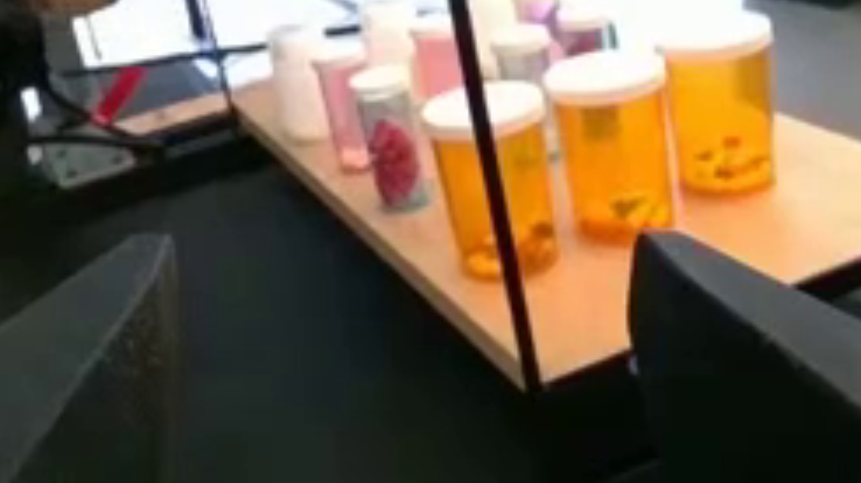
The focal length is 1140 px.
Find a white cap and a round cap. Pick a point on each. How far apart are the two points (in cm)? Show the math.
White cap: at (596, 78), depth ~ 43.1 cm
Round cap: at (722, 36), depth ~ 44.2 cm
Gap in the image plane ~ 5.5 cm
Depth gap = 44.2 - 43.1 = 1.1 cm
Straight-line distance = sqrt(gap in the image plane**2 + depth gap**2) = sqrt(5.5**2 + 1.1**2) = 5.6 cm
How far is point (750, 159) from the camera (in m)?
0.46
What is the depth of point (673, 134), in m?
0.47
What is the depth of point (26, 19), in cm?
68.6
